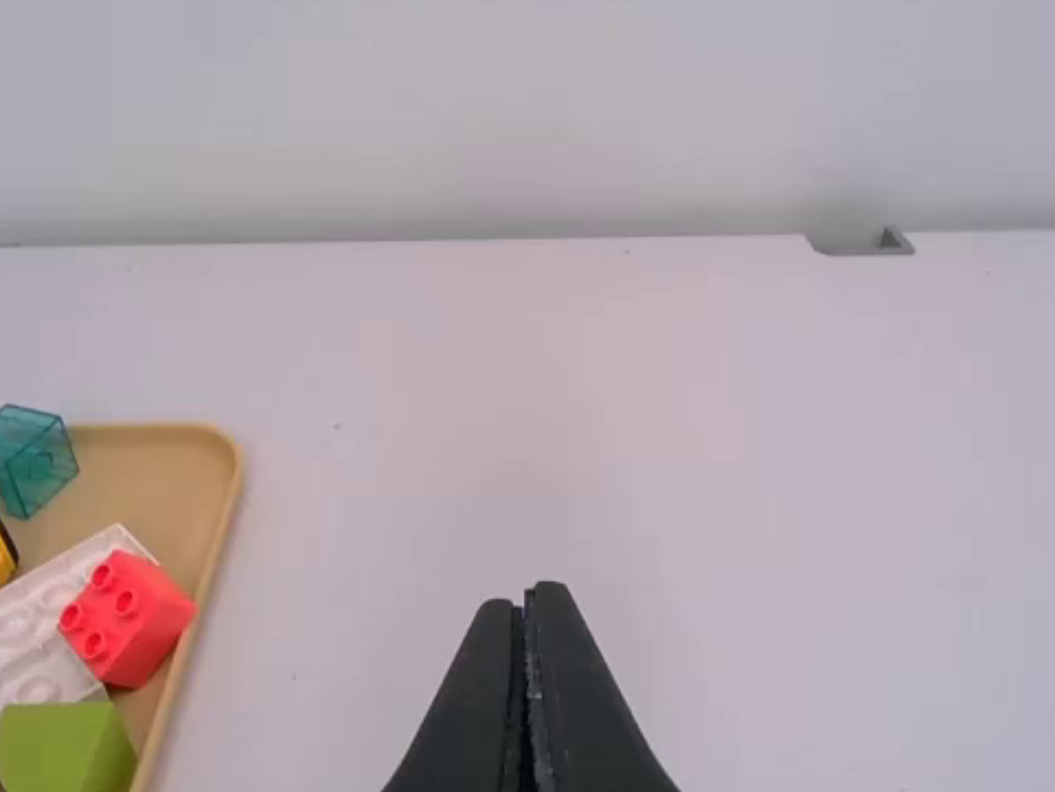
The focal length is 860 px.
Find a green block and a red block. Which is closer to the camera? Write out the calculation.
Green block: pixel (66, 768), depth ≈ 23.3 cm
Red block: pixel (128, 617), depth ≈ 28.5 cm
Comparison: 23.3 < 28.5
Closer: green block
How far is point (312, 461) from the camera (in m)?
0.388
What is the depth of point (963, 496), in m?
0.371
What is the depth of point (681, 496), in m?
0.372
